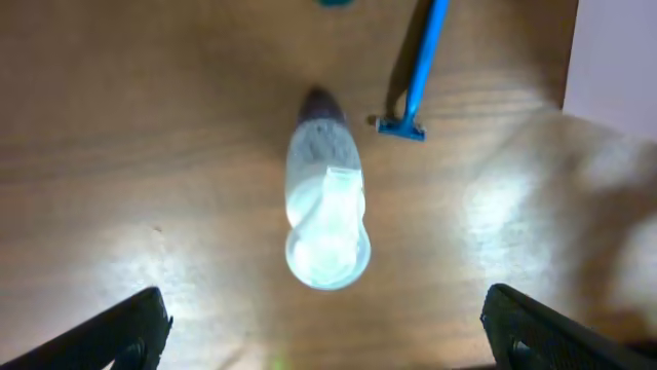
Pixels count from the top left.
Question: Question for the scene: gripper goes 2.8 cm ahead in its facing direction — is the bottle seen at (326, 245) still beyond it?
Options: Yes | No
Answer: Yes

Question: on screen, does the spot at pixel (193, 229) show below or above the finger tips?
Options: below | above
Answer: above

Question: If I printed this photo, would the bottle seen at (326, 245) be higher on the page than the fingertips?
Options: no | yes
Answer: yes

